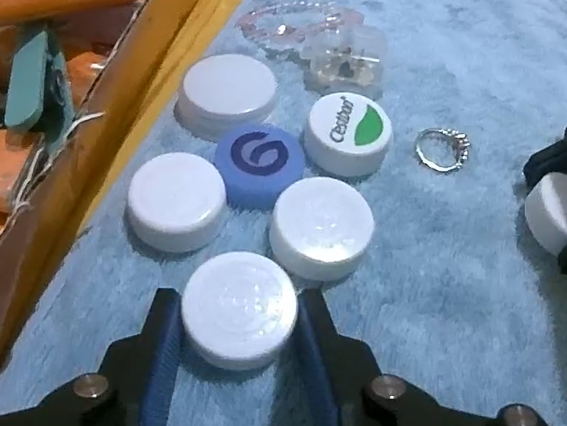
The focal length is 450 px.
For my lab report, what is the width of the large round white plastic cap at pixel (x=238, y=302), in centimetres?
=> 3 centimetres
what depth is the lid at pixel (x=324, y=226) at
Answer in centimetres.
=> 13 centimetres
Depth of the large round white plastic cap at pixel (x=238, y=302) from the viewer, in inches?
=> 4 inches
